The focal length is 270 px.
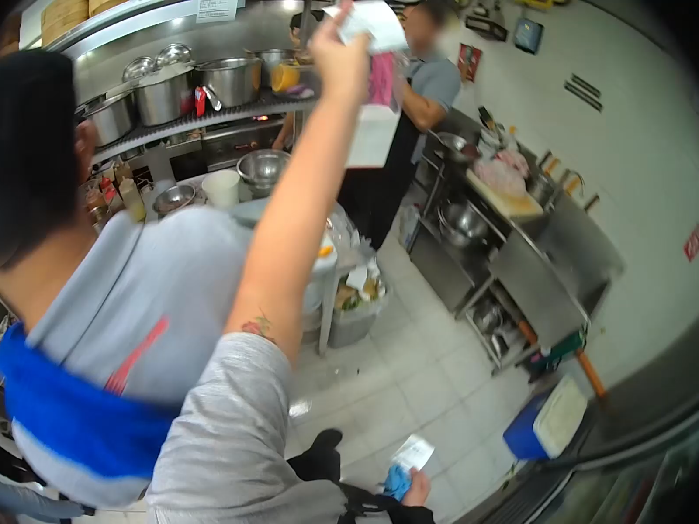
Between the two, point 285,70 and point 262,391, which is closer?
point 262,391

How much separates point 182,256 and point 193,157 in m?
1.90

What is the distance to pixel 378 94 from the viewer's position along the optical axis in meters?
0.67

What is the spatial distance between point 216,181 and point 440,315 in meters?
1.47

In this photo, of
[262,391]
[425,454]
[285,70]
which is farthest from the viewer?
[285,70]

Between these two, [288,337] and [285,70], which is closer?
[288,337]

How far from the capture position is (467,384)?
1321 millimetres

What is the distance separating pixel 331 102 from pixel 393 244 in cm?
190.9

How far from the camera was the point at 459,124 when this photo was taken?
65.95 inches

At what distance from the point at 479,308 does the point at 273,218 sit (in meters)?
1.79

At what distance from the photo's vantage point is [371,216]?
1.64 metres

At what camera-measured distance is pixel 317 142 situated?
24.5 cm

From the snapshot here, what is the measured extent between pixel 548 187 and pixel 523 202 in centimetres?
33.2

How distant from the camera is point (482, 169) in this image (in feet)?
4.03

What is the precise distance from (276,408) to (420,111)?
3.433 feet

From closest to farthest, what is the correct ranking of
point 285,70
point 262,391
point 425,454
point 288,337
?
point 262,391 < point 288,337 < point 425,454 < point 285,70

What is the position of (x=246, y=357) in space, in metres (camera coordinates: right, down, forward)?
(-0.084, 0.078, 0.199)

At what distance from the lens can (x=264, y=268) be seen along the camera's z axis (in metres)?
0.25

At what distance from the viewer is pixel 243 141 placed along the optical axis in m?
1.78

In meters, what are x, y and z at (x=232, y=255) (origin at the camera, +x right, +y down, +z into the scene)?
(-0.131, -0.008, 0.281)

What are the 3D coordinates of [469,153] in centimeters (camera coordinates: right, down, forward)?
(66.9, -59.6, 129.0)

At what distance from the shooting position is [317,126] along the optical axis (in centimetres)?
24.2
